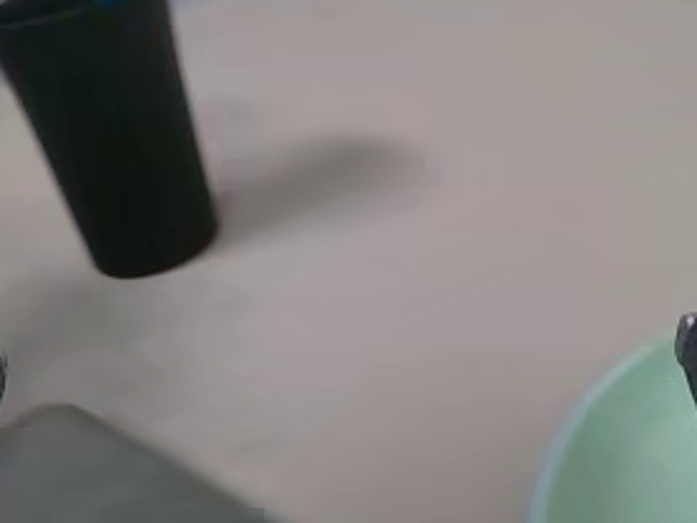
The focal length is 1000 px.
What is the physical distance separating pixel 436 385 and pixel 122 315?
151mm

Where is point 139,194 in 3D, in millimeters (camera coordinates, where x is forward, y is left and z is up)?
(412, 88, 28)

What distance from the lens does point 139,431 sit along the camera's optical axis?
0.323 m

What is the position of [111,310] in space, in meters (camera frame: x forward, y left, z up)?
(0.405, 0.098, -0.020)

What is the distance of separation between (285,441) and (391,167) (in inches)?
7.70

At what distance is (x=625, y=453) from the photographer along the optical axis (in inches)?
9.65

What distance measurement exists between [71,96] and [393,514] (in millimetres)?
215

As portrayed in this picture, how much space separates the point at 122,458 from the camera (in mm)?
260

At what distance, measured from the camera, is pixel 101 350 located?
37.8cm

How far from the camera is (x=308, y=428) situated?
1.001 feet

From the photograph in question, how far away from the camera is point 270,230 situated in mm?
440

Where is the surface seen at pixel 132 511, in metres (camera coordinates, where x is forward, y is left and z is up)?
(0.239, 0.053, -0.062)

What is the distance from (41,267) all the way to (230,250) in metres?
0.096

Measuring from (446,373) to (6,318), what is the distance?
0.208 metres

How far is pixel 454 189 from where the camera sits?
0.431 m

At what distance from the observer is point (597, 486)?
234 millimetres

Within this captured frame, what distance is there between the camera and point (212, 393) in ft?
1.096
